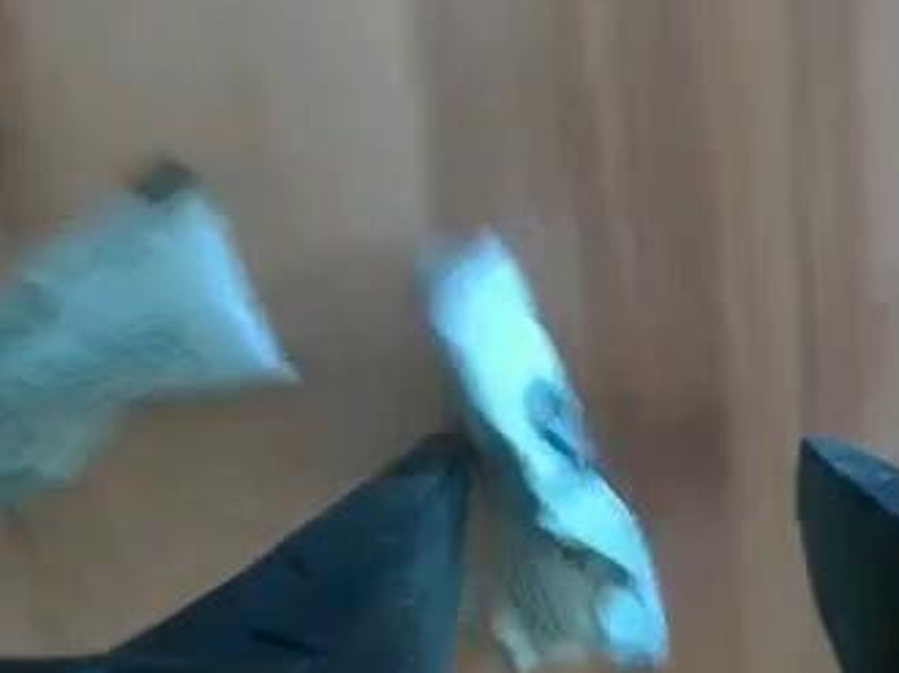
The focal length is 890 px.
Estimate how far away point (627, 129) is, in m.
0.107
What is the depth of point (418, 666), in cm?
8.3
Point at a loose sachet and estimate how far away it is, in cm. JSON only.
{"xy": [540, 491], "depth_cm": 9.9}
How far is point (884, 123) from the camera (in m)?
0.108
